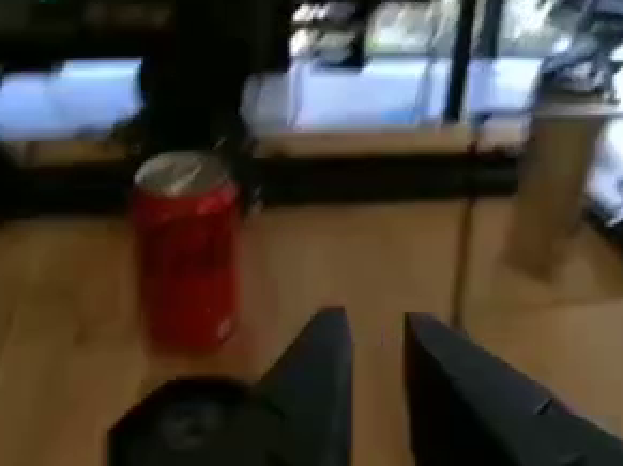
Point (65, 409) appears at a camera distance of 42.7 cm.
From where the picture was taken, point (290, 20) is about 43.4 cm away.
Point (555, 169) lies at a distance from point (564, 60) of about 346.5 cm.
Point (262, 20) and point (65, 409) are 26.5 cm apart.
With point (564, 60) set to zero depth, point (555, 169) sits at -314.2 cm.
